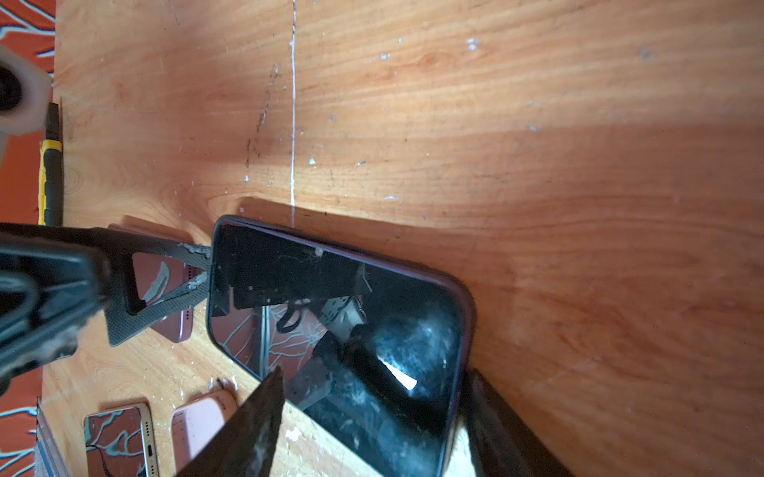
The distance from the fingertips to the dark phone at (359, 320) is 0.8 in.
